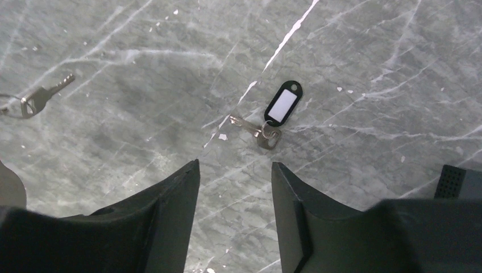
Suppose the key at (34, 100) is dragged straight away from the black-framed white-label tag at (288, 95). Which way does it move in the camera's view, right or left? left
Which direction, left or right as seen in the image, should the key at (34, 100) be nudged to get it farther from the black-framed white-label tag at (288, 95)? left
